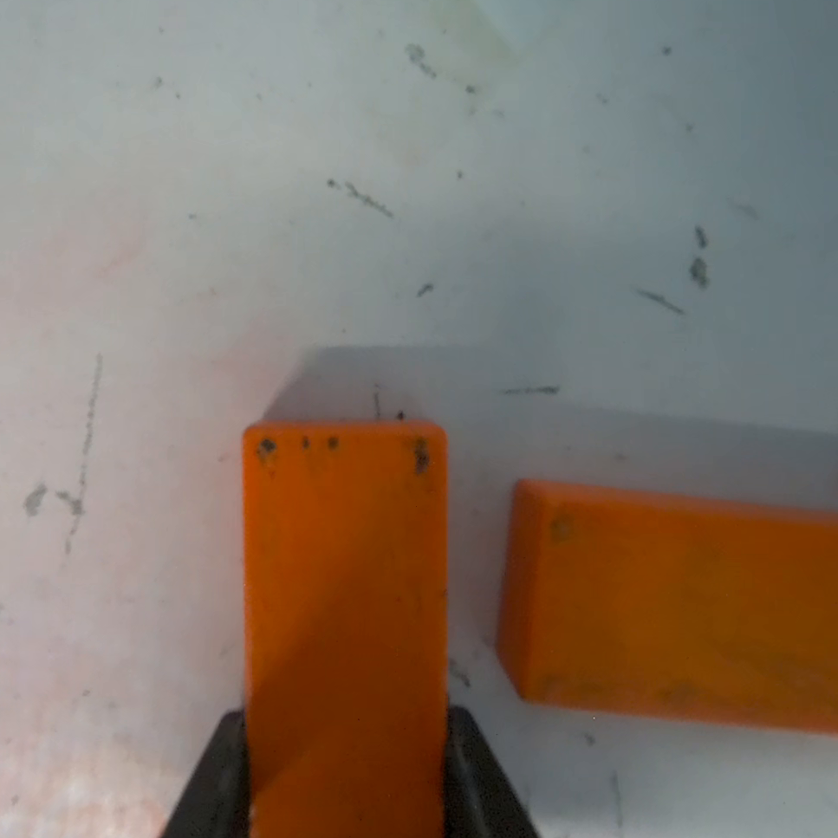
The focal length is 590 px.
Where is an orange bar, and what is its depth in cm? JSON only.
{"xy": [680, 607], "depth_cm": 8.2}
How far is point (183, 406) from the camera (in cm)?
9.5
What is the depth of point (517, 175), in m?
0.094
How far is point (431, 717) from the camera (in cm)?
7.7
